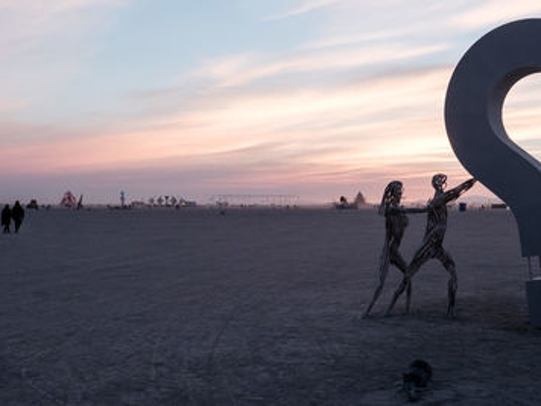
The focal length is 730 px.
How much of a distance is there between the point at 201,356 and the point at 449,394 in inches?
116

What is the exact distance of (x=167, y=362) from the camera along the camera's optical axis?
7899 millimetres

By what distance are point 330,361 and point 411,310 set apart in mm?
3486

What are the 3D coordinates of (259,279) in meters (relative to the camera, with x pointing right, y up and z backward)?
(-0.23, -1.63, -15.65)

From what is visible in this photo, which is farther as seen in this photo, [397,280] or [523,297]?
[397,280]

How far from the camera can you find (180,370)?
7546 millimetres

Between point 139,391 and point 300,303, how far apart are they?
17.9 feet

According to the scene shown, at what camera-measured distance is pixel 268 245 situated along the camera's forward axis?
90.3ft

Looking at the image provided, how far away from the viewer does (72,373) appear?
754 cm

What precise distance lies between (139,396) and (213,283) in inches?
330

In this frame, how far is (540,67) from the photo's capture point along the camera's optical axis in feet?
29.7

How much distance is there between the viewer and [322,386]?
676 cm

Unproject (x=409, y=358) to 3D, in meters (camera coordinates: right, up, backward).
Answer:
(1.52, -1.70, -7.86)

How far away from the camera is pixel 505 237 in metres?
31.3

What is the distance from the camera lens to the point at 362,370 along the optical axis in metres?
7.36

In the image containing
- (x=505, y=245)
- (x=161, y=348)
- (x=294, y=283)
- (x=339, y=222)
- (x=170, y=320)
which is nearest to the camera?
(x=161, y=348)

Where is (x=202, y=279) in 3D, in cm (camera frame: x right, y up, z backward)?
(-145, -164, -1586)

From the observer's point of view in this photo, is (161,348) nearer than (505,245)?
Yes

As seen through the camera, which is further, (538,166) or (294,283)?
(294,283)

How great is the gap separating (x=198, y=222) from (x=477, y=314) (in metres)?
47.6

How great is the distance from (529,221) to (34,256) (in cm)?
1681

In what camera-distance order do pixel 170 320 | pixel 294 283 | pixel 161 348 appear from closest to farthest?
pixel 161 348 → pixel 170 320 → pixel 294 283

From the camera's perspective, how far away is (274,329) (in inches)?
382
